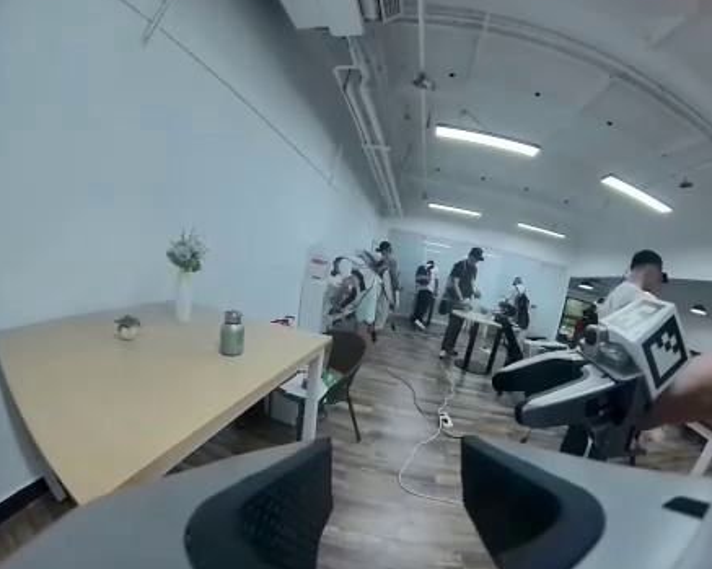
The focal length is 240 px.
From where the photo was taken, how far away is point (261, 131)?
1.931 metres

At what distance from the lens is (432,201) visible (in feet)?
18.405

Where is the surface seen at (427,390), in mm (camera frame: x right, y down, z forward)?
(737, 1116, 2345)

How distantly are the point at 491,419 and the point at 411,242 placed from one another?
4.443 meters

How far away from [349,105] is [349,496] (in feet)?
11.307

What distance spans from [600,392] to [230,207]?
7.075 feet

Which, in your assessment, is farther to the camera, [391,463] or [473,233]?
[473,233]

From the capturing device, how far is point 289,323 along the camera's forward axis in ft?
7.942

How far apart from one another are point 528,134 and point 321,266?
12.852ft

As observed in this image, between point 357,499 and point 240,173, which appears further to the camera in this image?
point 240,173

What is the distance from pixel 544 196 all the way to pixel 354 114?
5.048 metres

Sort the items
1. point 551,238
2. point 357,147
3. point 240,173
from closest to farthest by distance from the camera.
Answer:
1. point 240,173
2. point 357,147
3. point 551,238

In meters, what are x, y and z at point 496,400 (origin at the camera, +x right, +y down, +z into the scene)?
(1.528, 1.268, 2.227)

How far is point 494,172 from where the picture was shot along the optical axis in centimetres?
476.8

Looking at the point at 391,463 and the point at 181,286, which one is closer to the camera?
the point at 181,286

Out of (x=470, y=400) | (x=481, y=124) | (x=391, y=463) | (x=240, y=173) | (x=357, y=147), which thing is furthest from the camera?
(x=357, y=147)

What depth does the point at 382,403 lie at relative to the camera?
2.004 metres

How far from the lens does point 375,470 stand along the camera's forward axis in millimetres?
1188

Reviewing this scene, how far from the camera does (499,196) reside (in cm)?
520.1

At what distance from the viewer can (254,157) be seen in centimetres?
194.5

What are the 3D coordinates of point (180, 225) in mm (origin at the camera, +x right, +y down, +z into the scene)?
(-1076, -377, 1390)

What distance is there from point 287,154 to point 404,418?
2.707 meters

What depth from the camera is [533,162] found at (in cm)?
383.4
